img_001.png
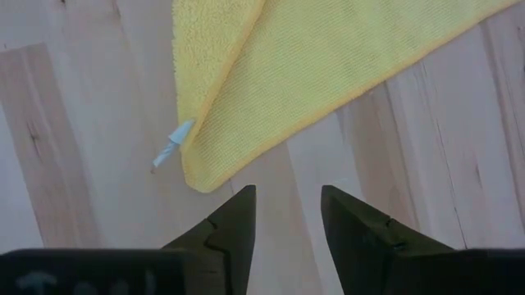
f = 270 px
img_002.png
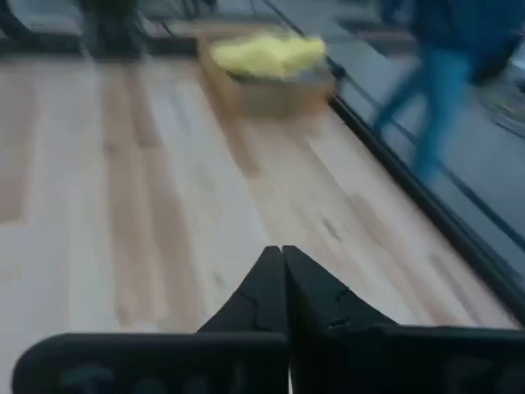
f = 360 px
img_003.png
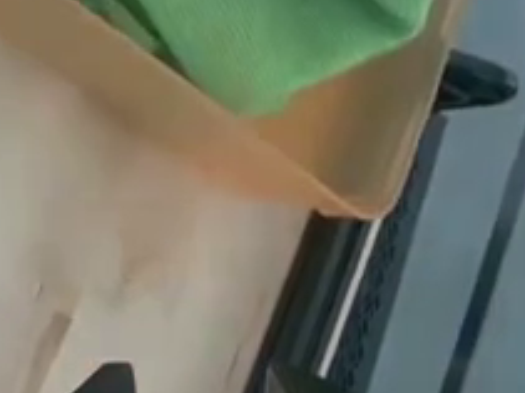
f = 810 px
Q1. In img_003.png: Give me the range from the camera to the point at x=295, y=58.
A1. 0.301 m

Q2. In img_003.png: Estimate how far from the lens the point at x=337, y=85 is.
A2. 0.385 m

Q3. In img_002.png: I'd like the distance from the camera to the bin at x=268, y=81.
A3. 0.540 m

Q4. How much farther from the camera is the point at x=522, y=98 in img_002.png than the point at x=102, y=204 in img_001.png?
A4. 2.747 m

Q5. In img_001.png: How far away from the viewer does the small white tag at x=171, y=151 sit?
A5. 0.181 m

